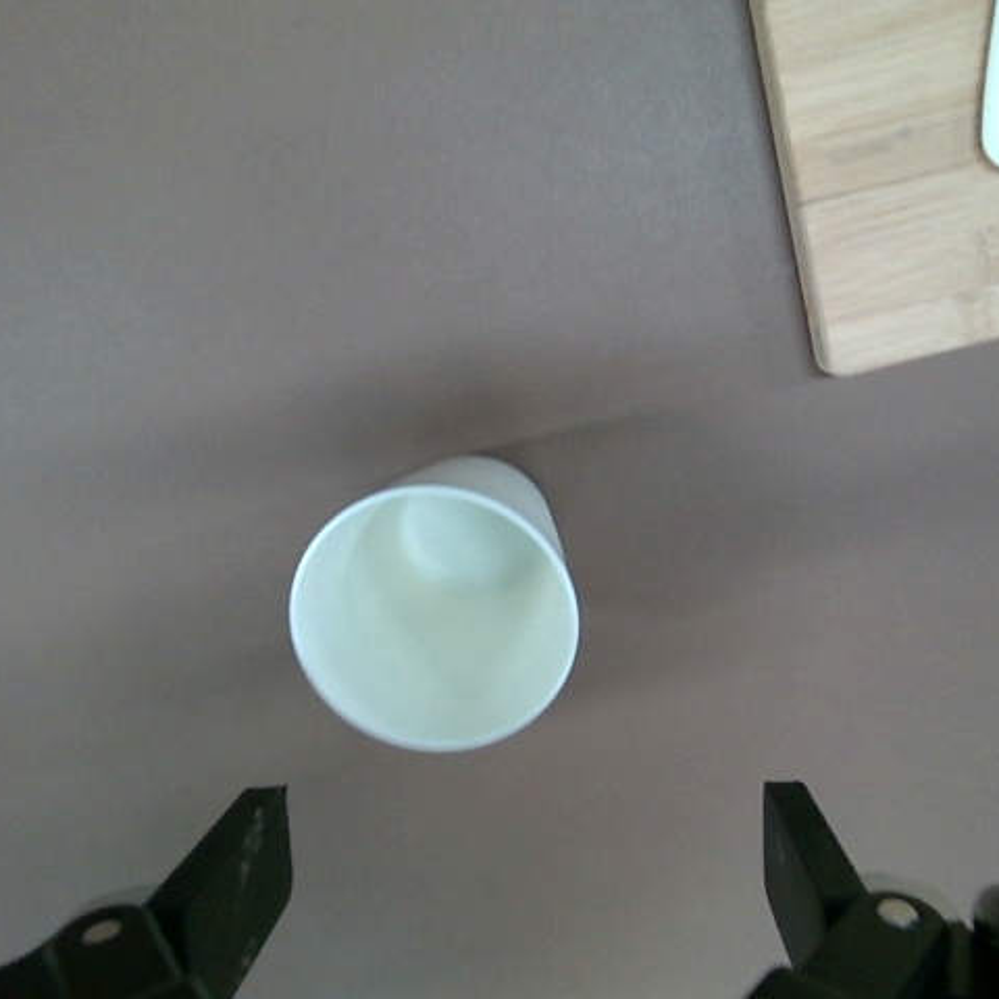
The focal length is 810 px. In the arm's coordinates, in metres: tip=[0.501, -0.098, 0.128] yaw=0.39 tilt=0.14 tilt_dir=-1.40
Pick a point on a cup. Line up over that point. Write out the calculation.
Cup: at (433, 608)
Where the gripper would land: (546, 647)
Offset right in the picture ≈ -0.042 m
Offset up in the picture ≈ -0.008 m (measured parallel to the ground, though from here the point appears above the landing spot)
Picture right, in the arm's axes = (cos(yaw), sin(yaw)) = (cos(0.39), sin(0.39)) = (0.925, 0.380)
Picture up, in the arm's axes = (-sin(yaw), cos(yaw)) = (-0.380, 0.925)
Move = offset right × picture right + offset up × picture up = -0.042 × (0.925, 0.380) + (-0.008) × (-0.380, 0.925) = (-0.036, -0.023) m
Target = tip + move = (0.501, -0.098) + (-0.036, -0.023) = (0.465, -0.121) m
Length of the move = √((-0.036)² + (-0.023)²) = 0.043 m
Lined up before moving (within 0.02 m)? 0.043 ≥ 0.02, so no
